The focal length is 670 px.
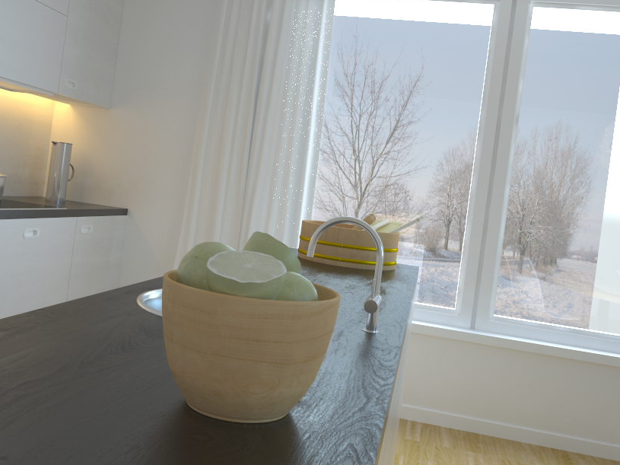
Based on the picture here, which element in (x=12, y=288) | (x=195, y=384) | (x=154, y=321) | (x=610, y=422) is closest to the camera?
(x=195, y=384)

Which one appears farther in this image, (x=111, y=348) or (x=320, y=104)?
(x=320, y=104)

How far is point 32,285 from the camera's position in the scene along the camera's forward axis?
3219 mm

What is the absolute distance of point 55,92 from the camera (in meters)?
3.51

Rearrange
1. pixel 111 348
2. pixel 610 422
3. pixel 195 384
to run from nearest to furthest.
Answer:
pixel 195 384 < pixel 111 348 < pixel 610 422

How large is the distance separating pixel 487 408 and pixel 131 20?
3.09 metres

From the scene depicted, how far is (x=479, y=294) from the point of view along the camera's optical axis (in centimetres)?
382

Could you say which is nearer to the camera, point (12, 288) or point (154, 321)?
point (154, 321)

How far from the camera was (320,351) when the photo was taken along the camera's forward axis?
0.74m

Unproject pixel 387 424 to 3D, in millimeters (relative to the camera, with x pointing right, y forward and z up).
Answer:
(109, 978, -271)

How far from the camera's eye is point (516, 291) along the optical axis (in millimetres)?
3822

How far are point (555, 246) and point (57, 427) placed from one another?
138 inches

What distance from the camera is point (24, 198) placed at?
152 inches

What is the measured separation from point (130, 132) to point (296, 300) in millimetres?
3592

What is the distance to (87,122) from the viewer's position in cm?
415

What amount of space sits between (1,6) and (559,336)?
329 cm

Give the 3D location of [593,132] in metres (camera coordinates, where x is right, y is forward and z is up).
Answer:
(1.55, 3.71, 0.55)

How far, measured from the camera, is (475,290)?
388 centimetres

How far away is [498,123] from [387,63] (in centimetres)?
72

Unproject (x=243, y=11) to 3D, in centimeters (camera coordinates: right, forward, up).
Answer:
(-39, 388, 130)

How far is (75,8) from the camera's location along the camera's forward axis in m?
3.57

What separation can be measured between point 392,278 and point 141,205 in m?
2.30

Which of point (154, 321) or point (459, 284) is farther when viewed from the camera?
point (459, 284)
